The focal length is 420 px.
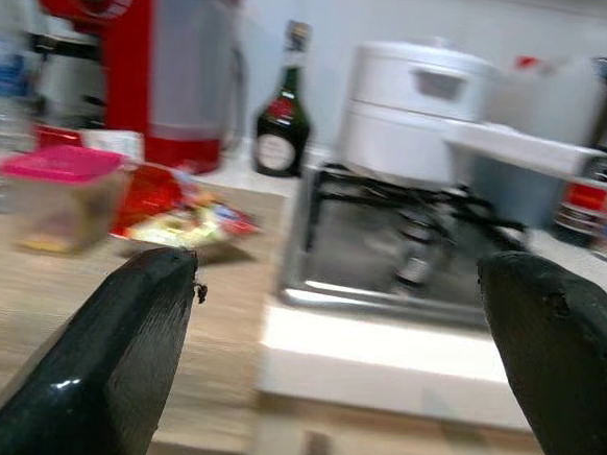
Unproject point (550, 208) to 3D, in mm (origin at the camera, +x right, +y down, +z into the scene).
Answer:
(350, -27, 590)

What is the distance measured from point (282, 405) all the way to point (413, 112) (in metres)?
0.380

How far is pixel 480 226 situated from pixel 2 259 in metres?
0.493

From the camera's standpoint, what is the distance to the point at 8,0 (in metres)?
0.342

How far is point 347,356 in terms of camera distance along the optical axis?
0.860 feet

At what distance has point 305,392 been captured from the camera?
10.68 inches

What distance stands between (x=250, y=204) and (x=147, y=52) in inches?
9.28

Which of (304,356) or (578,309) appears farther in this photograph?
(304,356)

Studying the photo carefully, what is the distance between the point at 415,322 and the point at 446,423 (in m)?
0.067

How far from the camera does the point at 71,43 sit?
0.603 meters

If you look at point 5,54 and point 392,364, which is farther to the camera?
point 5,54

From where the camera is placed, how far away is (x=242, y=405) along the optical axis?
0.259m

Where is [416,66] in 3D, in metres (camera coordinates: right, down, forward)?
(0.136, -0.194, 0.499)

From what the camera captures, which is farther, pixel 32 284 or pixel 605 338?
pixel 32 284

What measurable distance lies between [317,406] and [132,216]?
0.192 m

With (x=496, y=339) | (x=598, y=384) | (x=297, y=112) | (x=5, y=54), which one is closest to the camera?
(x=598, y=384)

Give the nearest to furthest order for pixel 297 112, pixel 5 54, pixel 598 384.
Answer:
1. pixel 598 384
2. pixel 5 54
3. pixel 297 112

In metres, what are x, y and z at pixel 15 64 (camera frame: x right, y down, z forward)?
(-0.239, -0.136, 0.347)

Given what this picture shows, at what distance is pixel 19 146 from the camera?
370mm

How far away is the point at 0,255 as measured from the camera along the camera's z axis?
0.301m

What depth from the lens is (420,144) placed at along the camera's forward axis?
524 millimetres

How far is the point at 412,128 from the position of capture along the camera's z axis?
52.0 centimetres

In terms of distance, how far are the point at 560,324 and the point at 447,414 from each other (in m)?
0.228
